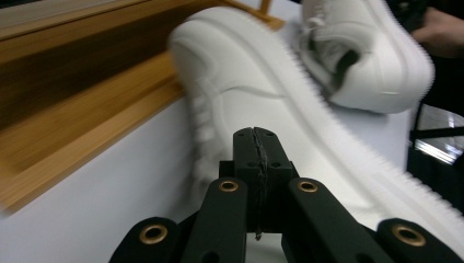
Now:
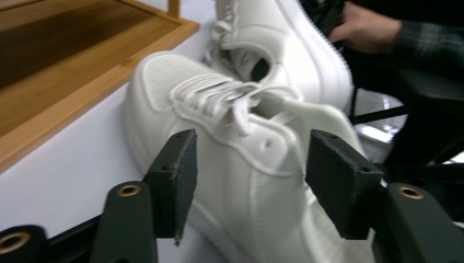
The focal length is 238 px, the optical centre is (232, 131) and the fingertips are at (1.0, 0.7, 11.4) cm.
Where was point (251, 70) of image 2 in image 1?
[338, 60]
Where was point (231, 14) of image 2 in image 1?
[322, 13]
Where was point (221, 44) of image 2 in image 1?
[313, 36]
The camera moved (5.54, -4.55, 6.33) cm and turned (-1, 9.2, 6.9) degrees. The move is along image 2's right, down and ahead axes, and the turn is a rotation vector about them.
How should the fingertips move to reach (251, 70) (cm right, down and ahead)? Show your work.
In image 1: (338, 60)
Lens distortion: small
Corrected for the turn = (338, 60) rotated by (1, -9.2, -6.9) degrees = (287, 50)
Disparity in x = 287 - 251 = 36 px
Pixels from centre = 287 - 232 = 55 px
Depth = (focal length × move right - pixels from centre × move ahead) / disparity = (238 × 5.54 - 55 × 6.33) / 36 = (1318.52 - 348.15) / 36 = 970.37 / 36 = 27.0 cm
Right of the camera = (x - centre x) × depth / focal length = (251 - 232) × 27.0 / 238 = 2.2 cm
Down from the camera = (y - centre y) × depth / focal length = (70 - 131) × 27.0 / 238 = -6.9 cm
From the fingertips = (right, down, depth) - fingertips = (2.2, -6.9, 27.0) - (1.0, 0.7, 11.4) = (1.2, -7.6, 15.6) cm
Between the fingers? no
